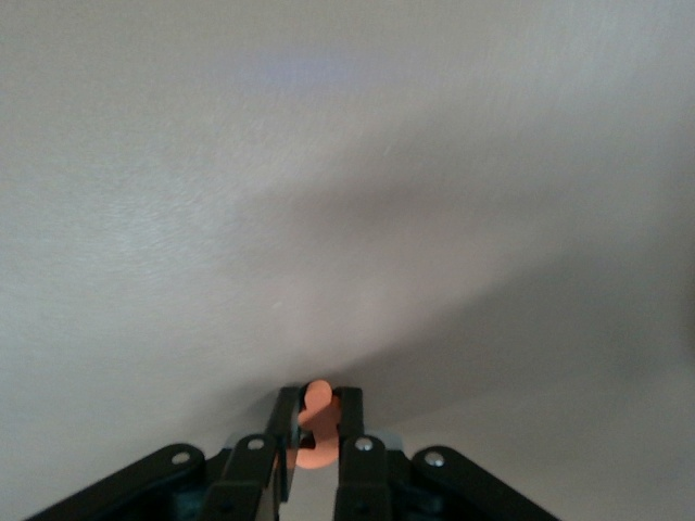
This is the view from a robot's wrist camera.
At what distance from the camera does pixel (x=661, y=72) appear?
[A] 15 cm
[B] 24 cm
A
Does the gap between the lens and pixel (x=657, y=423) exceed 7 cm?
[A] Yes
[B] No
A
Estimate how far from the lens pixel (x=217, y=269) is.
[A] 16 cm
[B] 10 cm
A
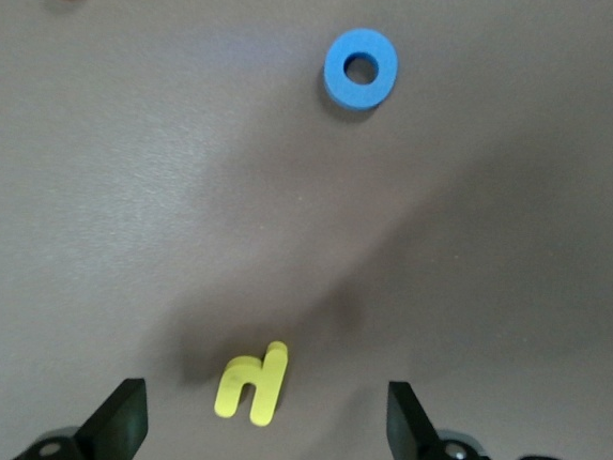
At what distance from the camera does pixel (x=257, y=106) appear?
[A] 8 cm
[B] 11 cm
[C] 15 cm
C
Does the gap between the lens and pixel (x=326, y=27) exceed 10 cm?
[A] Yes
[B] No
A
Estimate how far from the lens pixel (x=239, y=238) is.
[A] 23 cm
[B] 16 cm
B
